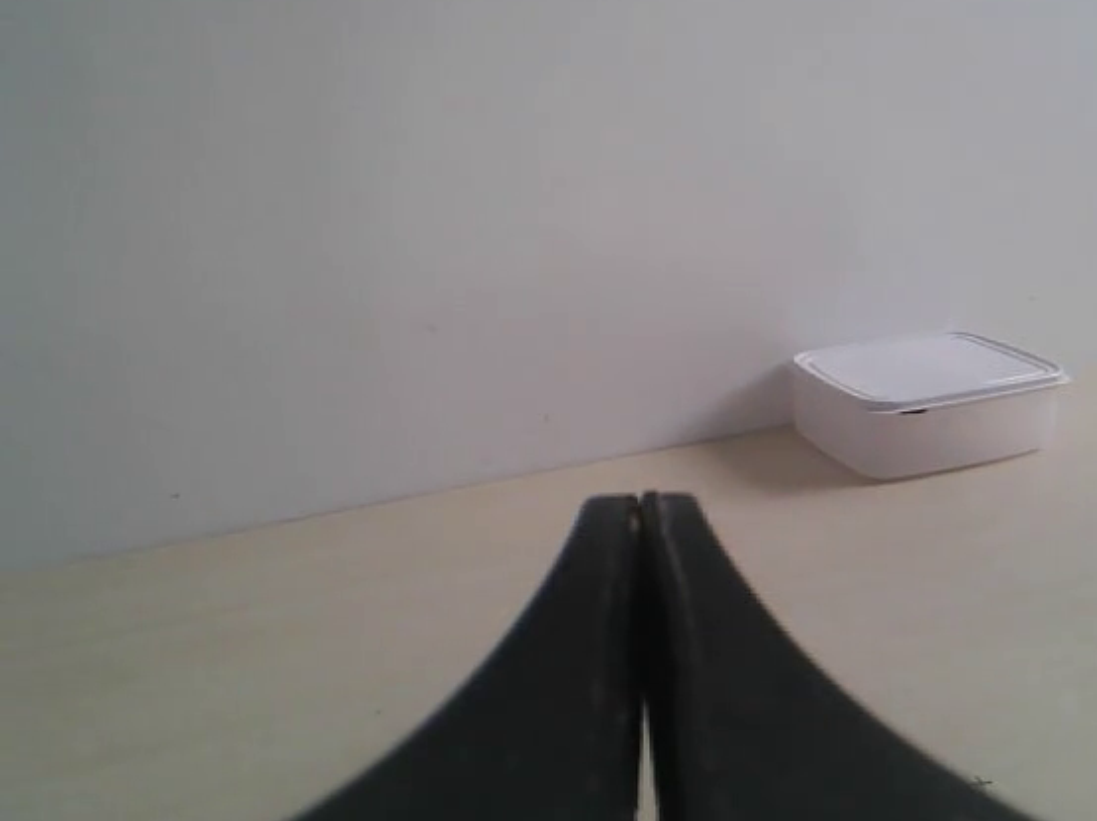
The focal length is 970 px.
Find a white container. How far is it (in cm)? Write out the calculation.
Location: (903, 408)
Endpoints: (795, 420), (1058, 389)
Apparent span = √((1058 − 795)² + (420 − 389)²) = 265 px
True span ≈ 19.6 cm
Depth = focal length × true span ÷ apparent span = 970 × 19.6 ÷ 265 = 71.7 cm
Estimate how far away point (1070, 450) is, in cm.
74.7
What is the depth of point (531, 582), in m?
0.585
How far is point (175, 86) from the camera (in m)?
0.583
